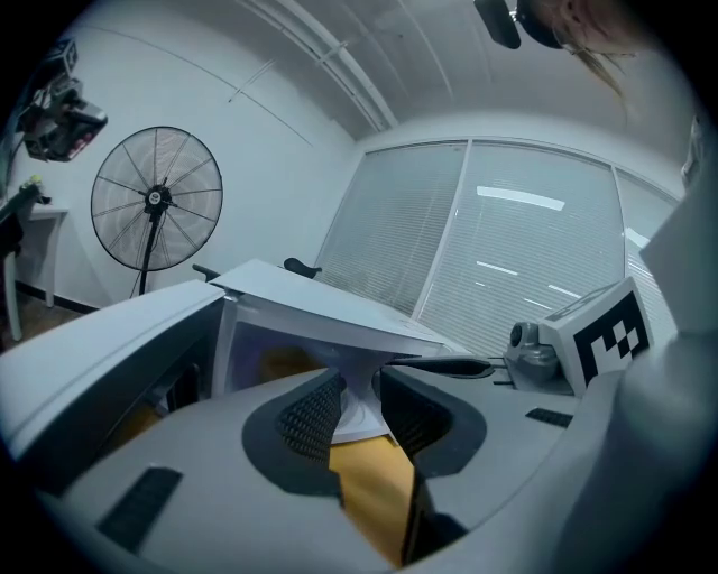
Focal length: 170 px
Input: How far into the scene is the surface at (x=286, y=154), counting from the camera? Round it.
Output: 125 cm.
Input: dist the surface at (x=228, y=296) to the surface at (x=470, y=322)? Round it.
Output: 96 cm.
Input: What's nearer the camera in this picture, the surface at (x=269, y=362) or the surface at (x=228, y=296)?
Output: The surface at (x=228, y=296).
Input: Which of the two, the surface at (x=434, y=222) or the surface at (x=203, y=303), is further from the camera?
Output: The surface at (x=434, y=222).
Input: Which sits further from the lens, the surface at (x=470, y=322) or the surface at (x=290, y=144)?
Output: The surface at (x=290, y=144).
